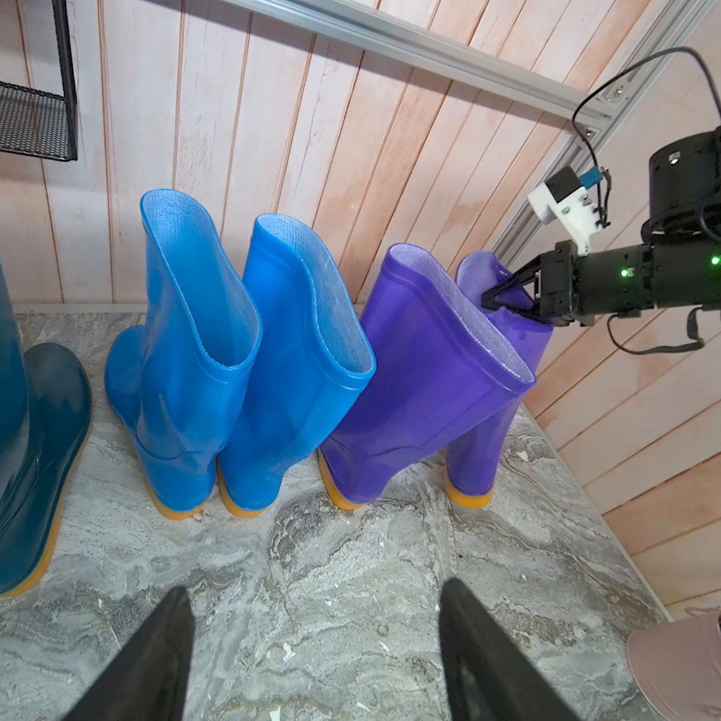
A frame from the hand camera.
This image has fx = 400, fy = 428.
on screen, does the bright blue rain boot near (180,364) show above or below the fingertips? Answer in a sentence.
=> In the image, the bright blue rain boot near (180,364) is above the fingertips.
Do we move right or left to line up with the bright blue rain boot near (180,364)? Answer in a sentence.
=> In the photo, the bright blue rain boot near (180,364) is found to the left of the gripper.
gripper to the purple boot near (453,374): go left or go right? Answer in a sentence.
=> Relative to my fingers, the purple boot near (453,374) is on my right.
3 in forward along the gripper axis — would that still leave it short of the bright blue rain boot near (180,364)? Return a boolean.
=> true
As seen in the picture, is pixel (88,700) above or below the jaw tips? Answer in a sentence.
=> Pixel (88,700) appears below the jaw tips in the picture.
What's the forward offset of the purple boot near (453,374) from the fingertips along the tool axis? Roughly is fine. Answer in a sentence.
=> The forward offset of the purple boot near (453,374) from the gripper's fingertips along the gripper's pointing direction is 9 in.
